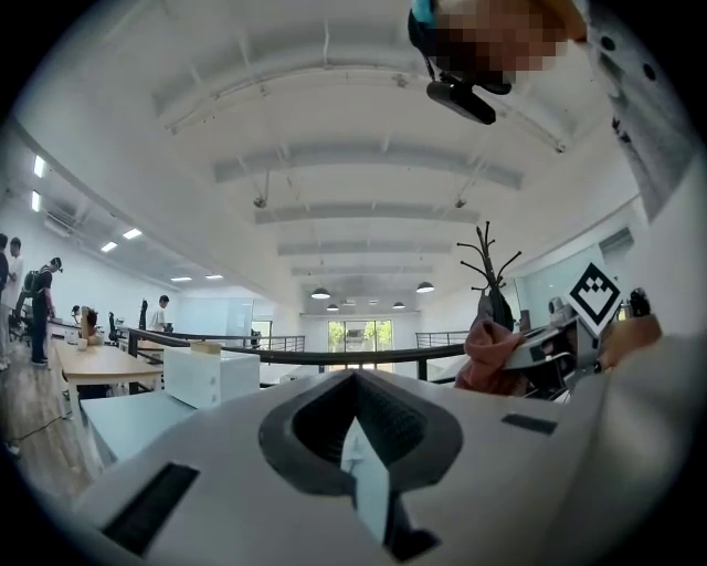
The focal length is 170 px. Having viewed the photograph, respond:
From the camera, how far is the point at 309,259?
542.8cm

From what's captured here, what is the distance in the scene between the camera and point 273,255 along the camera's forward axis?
487.6 cm

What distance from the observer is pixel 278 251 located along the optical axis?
4917mm

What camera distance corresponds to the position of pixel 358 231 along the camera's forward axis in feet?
14.49

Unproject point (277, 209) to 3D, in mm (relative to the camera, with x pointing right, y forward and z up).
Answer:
(-1785, 3564, 1800)

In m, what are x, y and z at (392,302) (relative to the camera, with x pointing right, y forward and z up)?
(1.637, 6.763, -0.711)

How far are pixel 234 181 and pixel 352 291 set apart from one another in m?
5.25

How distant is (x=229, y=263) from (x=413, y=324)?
6360mm

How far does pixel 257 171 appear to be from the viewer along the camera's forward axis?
2254mm

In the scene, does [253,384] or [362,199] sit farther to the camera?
[362,199]

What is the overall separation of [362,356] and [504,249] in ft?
17.02

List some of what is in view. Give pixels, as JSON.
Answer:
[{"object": "wooden desk", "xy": [104, 363]}]

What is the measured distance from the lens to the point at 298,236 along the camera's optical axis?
4549mm

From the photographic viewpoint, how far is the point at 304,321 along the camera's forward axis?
21.901ft

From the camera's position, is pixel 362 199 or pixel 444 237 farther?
pixel 444 237

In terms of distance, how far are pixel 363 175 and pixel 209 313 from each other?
6.37 meters

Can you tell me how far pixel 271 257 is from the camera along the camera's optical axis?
474.1 centimetres

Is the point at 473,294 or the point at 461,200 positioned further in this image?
the point at 473,294
